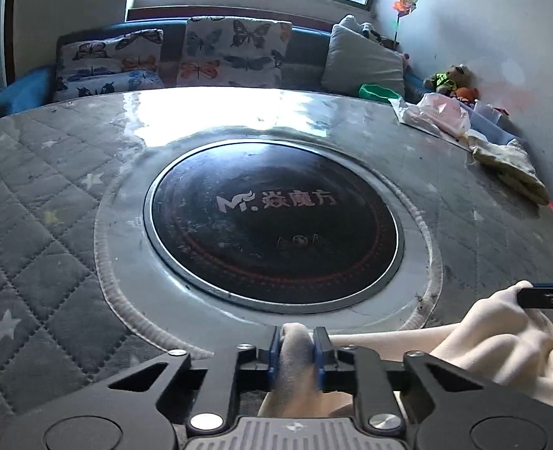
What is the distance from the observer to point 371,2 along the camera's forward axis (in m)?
2.272

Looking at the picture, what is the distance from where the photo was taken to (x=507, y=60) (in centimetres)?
126.6

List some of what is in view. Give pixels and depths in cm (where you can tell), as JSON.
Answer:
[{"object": "cream garment", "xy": [513, 341]}, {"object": "round black induction cooktop", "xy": [274, 221], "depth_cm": 25.8}, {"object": "quilted grey table cover", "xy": [27, 234]}]

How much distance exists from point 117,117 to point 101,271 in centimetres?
28.7

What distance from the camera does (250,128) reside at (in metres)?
0.390

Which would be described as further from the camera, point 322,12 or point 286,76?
point 322,12

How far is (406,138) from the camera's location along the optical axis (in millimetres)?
484

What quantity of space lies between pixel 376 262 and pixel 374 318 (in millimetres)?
59

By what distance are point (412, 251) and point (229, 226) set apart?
0.162 meters

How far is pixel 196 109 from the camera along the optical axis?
16.39 inches

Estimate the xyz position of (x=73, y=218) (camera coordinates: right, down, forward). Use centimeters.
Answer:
(-17.3, -1.0, 21.9)

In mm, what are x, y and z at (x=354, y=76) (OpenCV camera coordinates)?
(484, -973, 1763)

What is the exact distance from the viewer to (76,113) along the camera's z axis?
14.97 inches

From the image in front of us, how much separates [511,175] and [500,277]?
0.330 meters

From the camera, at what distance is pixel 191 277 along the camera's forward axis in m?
0.201

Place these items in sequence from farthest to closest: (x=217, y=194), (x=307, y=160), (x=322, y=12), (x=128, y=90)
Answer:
(x=322, y=12) → (x=128, y=90) → (x=307, y=160) → (x=217, y=194)

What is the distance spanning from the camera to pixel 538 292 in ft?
0.608

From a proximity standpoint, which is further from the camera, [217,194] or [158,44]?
[158,44]
